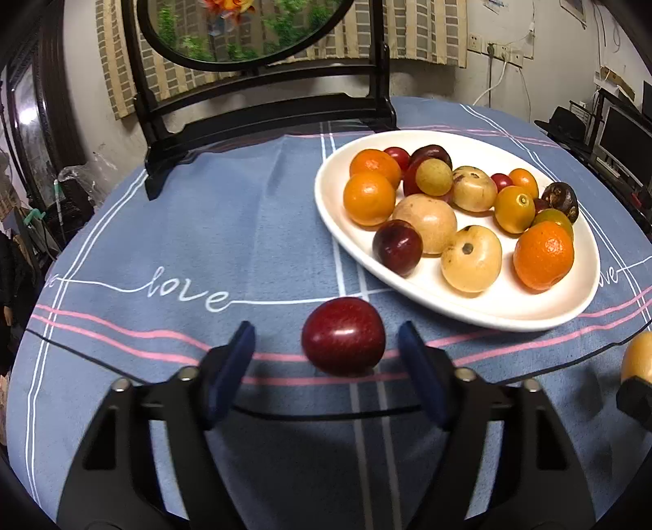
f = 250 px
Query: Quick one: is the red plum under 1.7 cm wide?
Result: No.
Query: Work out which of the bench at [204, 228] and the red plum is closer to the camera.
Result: The red plum.
